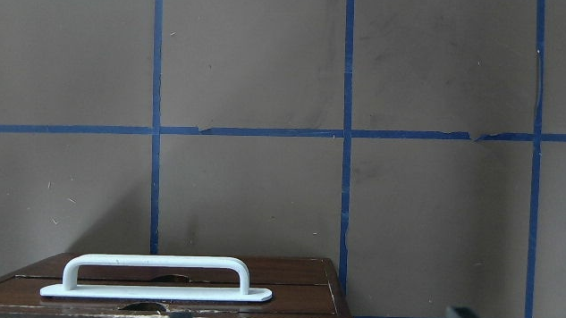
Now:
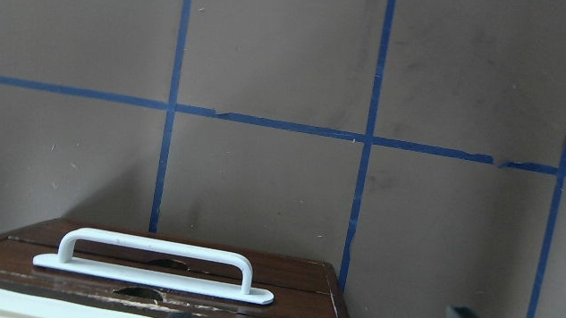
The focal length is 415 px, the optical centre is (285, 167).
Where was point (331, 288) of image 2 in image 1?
[329, 278]
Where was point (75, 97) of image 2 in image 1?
[64, 135]
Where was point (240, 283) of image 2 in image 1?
[238, 285]
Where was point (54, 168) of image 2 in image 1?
[52, 205]
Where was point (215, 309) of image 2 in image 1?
[216, 311]
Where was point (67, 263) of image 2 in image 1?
[73, 290]
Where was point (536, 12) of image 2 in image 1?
out of view
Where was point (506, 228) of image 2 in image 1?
[493, 199]
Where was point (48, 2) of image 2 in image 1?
[26, 49]
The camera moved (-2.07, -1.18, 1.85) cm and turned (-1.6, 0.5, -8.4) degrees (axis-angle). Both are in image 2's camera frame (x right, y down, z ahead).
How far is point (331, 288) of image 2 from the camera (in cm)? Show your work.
In image 1: (329, 278)
Lens distortion: small
With the camera's turn undone = (329, 278) rotated by (1.6, -0.5, 8.4) degrees = (309, 271)
Shift in x = 309 - 331 = -22 px
Pixels from centre = 309 - 285 = 24 px
Depth = (focal length * move right - pixels from centre * move ahead) / shift = (415 * (-2.07) - 24 * 1.85) / (-22) = (-859.05 - 44.4) / (-22) = -903.45 / (-22) = 41.1 cm
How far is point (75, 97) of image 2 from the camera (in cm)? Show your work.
In image 1: (64, 135)
Lens distortion: small
With the camera's turn undone = (64, 135) rotated by (1.6, -0.5, 8.4) degrees = (66, 91)
Shift in x = 66 - 75 = -9 px, too small to triangulate
Depth by eye: about 51.0 cm
